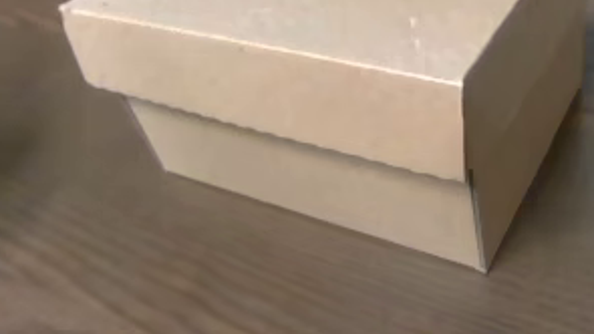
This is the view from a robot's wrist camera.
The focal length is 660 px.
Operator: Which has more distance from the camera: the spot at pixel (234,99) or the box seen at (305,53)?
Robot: The spot at pixel (234,99).
